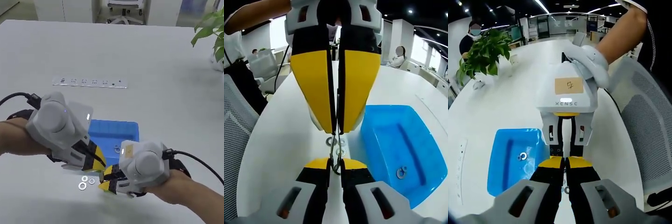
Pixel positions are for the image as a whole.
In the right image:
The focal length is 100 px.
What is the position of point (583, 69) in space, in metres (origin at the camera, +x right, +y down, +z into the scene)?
(0.022, -0.042, 0.089)

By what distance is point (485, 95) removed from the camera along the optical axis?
423 millimetres

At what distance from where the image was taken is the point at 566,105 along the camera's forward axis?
8.6cm

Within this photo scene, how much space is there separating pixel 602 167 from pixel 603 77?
0.20 meters

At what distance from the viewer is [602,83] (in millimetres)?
89

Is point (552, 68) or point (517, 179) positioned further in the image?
point (517, 179)

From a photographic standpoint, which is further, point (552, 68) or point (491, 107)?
point (491, 107)

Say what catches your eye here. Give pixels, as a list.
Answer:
- mesh chair (656, 130)

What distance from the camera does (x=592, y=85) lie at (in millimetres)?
102

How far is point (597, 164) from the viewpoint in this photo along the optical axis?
7.62 inches

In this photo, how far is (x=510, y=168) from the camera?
196 millimetres

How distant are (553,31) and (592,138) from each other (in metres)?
6.61

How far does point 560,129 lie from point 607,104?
22.6 centimetres

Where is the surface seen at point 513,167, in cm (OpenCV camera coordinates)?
(-11.9, 13.8, 19.9)

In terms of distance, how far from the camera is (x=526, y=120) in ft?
0.97

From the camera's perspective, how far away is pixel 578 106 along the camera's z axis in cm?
8.6

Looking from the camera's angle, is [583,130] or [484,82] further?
[484,82]

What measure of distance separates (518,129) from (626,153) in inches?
10.95
